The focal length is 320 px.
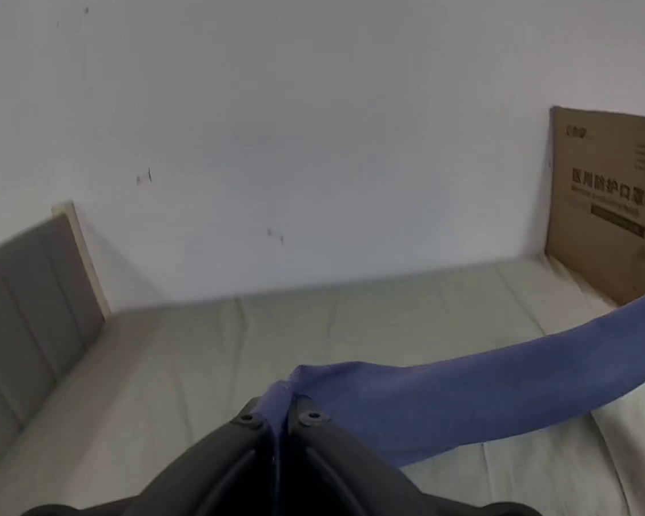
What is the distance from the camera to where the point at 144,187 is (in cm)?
77.8

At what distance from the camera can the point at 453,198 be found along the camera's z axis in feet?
2.94

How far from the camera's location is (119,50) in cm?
62.6

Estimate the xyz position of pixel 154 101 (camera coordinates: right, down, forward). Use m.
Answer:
(-0.420, -0.411, 0.699)

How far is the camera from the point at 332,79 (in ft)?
2.43

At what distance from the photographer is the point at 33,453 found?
0.36 m

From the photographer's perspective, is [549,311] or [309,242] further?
[309,242]

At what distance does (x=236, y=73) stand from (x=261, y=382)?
0.71m

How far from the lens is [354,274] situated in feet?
3.10

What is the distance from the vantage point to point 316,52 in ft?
2.33

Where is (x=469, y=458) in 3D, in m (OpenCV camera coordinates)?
(0.220, 0.281, 0.382)

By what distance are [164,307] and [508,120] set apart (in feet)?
3.85

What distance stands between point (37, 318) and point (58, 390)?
0.588ft

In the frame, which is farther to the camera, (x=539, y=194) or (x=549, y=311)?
(x=539, y=194)

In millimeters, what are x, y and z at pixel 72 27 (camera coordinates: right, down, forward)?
(-662, -660, 562)

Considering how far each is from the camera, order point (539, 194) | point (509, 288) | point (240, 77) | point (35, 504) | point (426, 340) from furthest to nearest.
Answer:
point (539, 194) > point (509, 288) > point (240, 77) > point (426, 340) > point (35, 504)

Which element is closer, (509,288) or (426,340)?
(426,340)

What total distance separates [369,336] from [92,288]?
796mm

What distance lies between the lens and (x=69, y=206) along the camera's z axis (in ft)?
2.45

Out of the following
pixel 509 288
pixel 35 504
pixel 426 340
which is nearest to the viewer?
pixel 35 504

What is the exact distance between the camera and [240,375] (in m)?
0.60

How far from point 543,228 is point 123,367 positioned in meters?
1.32

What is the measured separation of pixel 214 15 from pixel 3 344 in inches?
35.84
